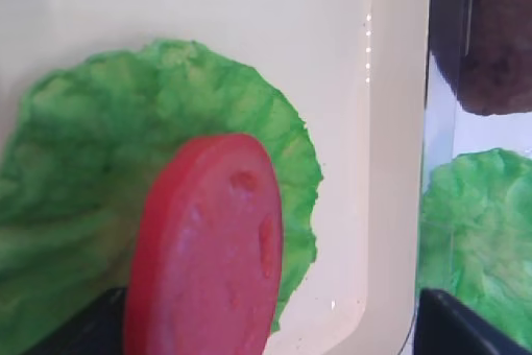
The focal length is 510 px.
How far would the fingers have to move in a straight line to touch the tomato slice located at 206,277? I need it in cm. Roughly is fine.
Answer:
Approximately 2 cm.
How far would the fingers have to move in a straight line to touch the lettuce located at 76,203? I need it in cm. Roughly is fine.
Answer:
Approximately 6 cm.
